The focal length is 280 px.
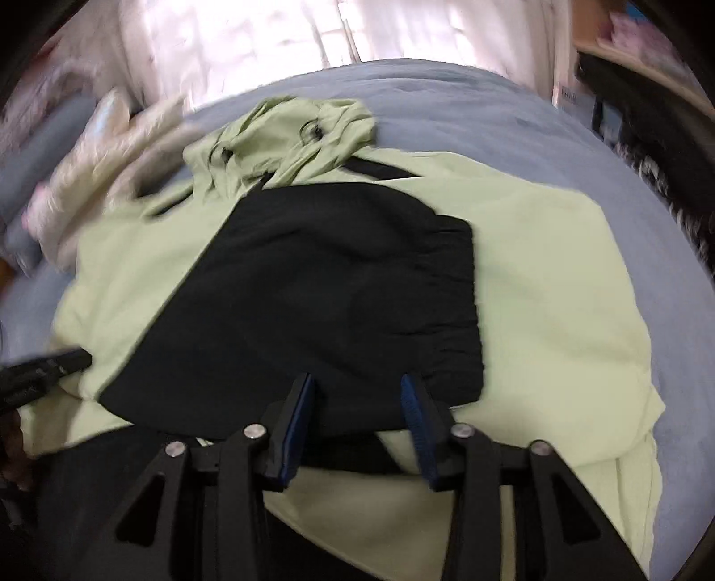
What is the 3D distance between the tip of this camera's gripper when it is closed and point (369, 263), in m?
0.065

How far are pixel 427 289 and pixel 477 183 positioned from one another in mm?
132

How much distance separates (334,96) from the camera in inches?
16.58

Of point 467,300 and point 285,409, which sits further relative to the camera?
point 467,300

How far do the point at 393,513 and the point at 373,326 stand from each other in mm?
87

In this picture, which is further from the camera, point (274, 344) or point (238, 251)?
point (238, 251)

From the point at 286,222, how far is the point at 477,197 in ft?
0.480

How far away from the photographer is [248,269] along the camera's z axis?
163 mm

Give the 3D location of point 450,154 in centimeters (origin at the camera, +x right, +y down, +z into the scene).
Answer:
(9.2, -15.3, 23.3)

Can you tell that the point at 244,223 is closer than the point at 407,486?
No

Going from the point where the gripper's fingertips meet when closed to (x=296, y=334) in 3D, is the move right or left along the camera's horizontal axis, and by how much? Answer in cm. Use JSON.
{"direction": "left", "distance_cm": 3.3}

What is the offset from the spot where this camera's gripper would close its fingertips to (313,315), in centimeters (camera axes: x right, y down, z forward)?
(-2.5, -3.2, 1.0)

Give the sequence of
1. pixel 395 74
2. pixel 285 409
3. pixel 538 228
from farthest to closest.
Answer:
pixel 395 74, pixel 538 228, pixel 285 409

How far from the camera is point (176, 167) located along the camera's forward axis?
0.349 metres

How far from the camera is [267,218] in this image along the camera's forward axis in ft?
0.616

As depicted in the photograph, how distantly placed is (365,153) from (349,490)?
0.273m

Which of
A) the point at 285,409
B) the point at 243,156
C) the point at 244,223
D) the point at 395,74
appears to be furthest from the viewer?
the point at 395,74

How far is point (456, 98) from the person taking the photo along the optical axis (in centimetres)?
36.0

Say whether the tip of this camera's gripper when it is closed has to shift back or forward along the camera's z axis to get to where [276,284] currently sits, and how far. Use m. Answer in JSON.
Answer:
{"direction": "forward", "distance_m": 0.025}

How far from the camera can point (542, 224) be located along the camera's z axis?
0.544 ft

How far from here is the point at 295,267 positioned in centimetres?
15.7

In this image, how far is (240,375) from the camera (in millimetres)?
127

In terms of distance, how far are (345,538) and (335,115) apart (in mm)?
366

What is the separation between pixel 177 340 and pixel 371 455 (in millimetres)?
127

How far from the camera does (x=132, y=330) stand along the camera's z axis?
0.480ft

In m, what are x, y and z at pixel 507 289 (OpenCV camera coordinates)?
(0.085, -0.010, 0.140)

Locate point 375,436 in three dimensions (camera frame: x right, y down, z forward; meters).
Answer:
(0.007, 0.054, 0.105)
